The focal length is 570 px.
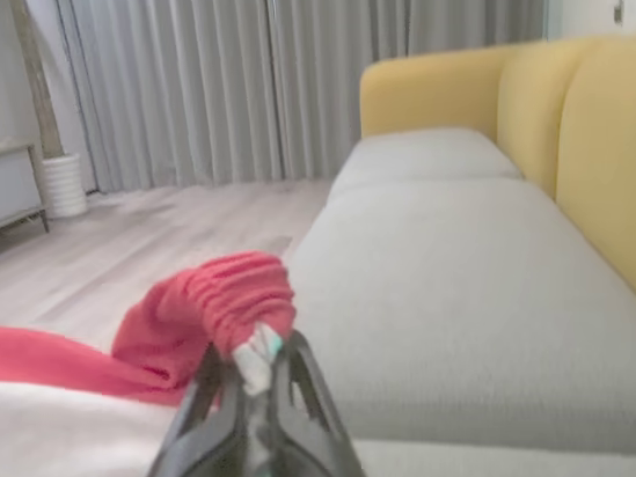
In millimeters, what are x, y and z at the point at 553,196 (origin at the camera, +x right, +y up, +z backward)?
(623, 108, -1622)

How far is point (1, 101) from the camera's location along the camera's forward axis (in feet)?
10.42

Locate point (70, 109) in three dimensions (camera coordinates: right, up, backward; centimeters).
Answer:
(-171.1, 89.5, -387.7)

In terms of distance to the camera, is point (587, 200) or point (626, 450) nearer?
point (626, 450)

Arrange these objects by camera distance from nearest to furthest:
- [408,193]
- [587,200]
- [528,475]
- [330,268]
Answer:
[528,475], [330,268], [587,200], [408,193]

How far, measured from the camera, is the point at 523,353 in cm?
65.3

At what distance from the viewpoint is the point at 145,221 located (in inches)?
122.49

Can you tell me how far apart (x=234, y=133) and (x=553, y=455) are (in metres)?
3.62

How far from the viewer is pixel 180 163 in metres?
4.02

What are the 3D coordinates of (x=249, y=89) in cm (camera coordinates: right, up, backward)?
(-45.4, 96.3, -381.2)

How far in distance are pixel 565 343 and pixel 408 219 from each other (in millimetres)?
565

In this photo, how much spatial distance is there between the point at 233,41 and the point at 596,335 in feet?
11.37

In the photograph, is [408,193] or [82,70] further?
[82,70]

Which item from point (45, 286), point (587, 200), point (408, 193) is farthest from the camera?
point (45, 286)

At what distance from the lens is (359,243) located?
3.517 ft

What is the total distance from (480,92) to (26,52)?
249.9cm

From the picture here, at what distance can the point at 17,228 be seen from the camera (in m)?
3.23

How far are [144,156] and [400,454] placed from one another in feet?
12.72

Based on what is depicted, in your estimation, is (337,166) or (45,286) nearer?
(45,286)

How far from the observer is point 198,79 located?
151.40 inches

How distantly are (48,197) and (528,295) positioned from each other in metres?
3.06

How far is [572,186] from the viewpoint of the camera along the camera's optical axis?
137.7 centimetres

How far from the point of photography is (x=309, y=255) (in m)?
1.07
